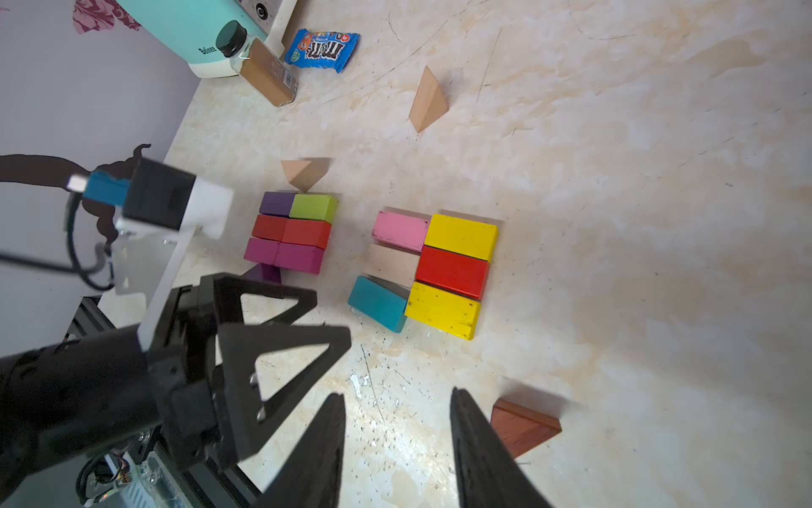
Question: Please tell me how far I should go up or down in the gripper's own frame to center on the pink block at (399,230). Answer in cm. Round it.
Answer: 3 cm down.

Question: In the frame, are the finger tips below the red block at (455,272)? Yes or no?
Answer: Yes.

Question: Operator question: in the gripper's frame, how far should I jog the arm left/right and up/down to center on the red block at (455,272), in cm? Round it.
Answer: 5 cm to the right, 5 cm down.

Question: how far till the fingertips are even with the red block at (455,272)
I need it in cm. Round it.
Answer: Roughly 15 cm.

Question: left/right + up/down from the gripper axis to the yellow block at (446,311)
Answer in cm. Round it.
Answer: 4 cm to the right, 7 cm down.

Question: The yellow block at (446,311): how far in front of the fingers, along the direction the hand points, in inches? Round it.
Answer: Roughly 5 in.

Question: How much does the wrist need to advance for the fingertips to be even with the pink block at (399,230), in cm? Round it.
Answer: Roughly 20 cm.

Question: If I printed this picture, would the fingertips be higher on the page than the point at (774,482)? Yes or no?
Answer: Yes.

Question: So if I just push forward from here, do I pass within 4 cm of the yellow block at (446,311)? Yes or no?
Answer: No.

